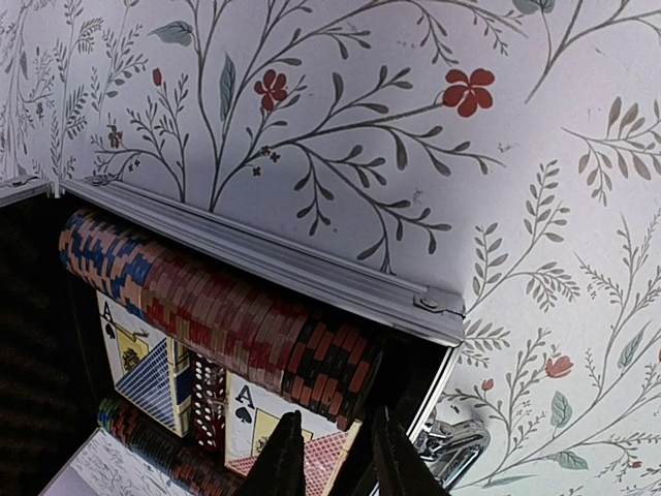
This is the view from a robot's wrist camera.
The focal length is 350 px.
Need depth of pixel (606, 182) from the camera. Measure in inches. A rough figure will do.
Roughly 4 inches

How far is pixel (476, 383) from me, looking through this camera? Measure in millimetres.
Roughly 137 millimetres

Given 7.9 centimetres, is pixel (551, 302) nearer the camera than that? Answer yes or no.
No

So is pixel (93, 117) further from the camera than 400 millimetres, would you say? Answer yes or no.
No

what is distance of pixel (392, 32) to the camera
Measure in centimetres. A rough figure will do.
Roughly 11 centimetres

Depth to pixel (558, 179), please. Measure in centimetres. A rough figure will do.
Roughly 10 centimetres

